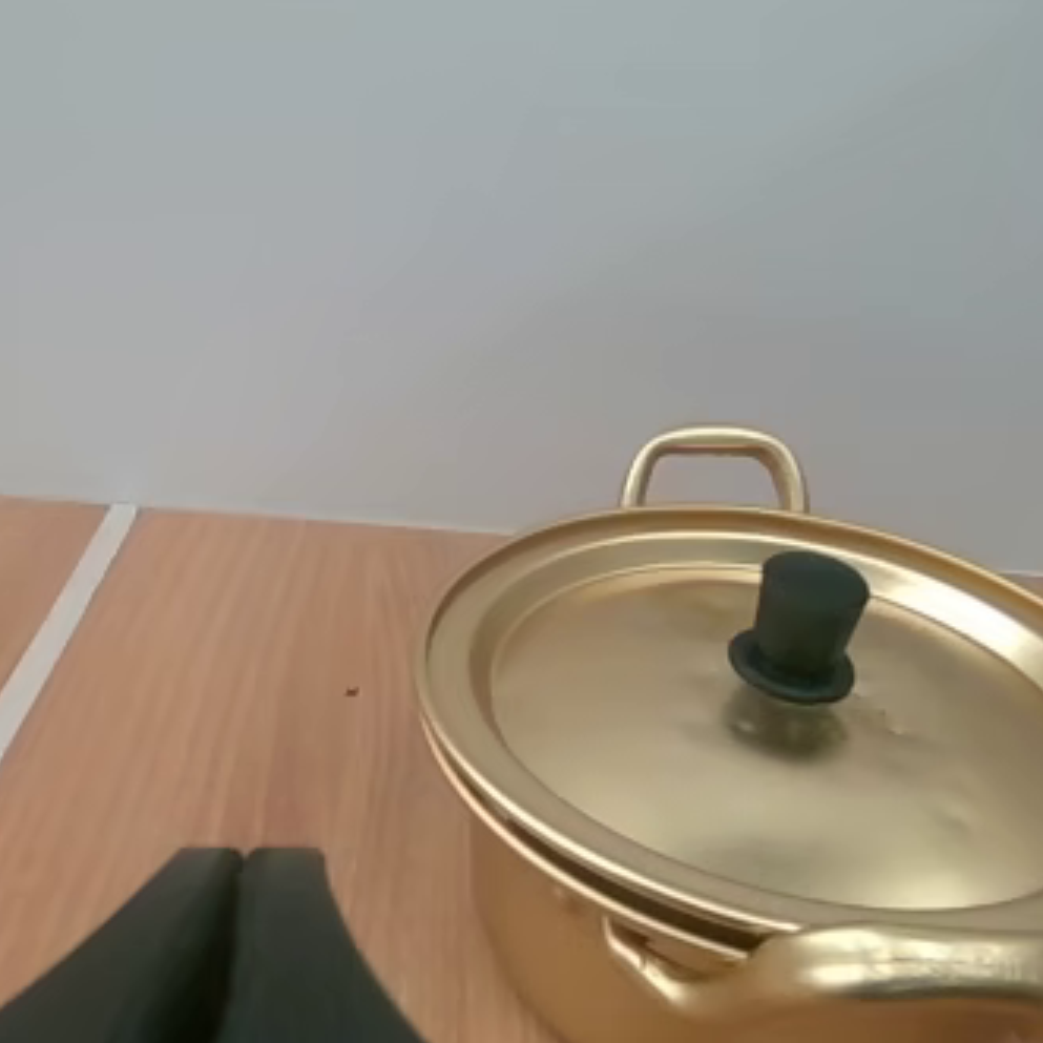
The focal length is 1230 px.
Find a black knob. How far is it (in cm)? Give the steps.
Location: (786, 656)
Opposite edges: (785, 697), (812, 552)
Apparent size = sqrt((812 - 785)**2 + (697 - 552)**2) = 147 px
True size ~ 3.3 cm
Distance from the camera = focal length * true size / apparent size = 1230 * 3.3 / 147 = 27.6 cm
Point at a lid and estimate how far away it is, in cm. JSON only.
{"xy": [855, 729], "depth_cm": 26.2}
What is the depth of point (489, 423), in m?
0.47
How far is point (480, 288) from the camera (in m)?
0.45
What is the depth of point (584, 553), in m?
0.33
